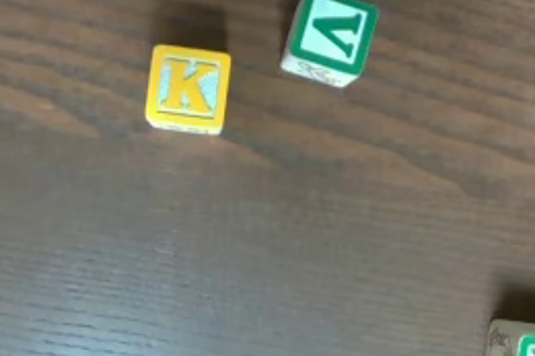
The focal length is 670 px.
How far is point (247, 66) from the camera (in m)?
0.292
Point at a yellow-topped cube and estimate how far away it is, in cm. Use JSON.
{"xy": [190, 70], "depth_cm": 25.9}
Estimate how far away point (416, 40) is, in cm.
30.1
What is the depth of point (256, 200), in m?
0.290
